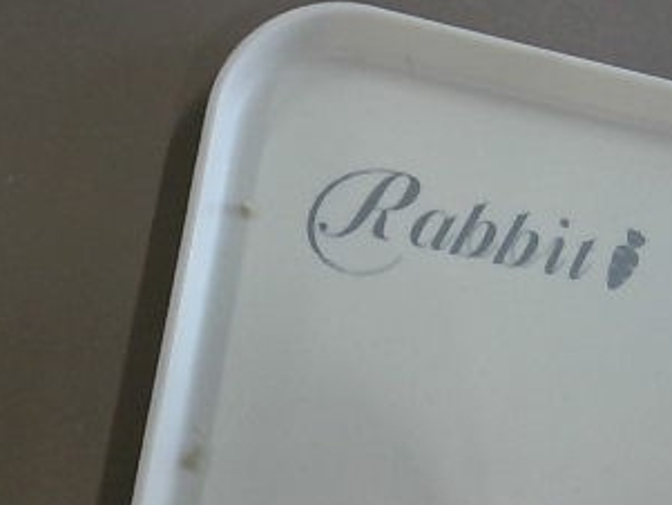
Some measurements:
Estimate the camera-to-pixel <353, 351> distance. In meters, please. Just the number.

0.244

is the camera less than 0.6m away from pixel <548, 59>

yes

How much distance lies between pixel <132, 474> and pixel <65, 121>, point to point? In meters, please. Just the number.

0.082

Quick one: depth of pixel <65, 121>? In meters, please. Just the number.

0.241

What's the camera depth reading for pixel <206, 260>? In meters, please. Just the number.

0.239

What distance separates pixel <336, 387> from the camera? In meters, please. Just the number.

0.242

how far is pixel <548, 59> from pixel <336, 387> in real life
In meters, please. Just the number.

0.100

